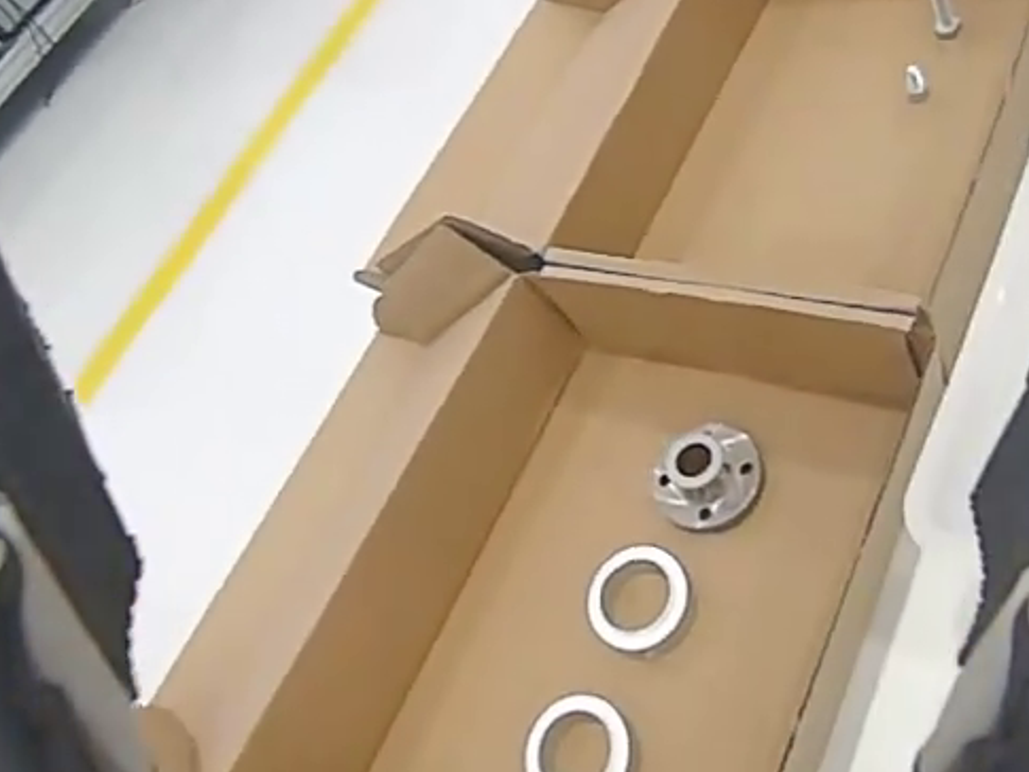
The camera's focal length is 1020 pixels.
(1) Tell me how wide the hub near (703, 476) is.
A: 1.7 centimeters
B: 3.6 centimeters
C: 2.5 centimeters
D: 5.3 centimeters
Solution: D: 5.3 centimeters
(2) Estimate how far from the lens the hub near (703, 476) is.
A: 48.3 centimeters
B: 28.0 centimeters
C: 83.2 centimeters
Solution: A: 48.3 centimeters
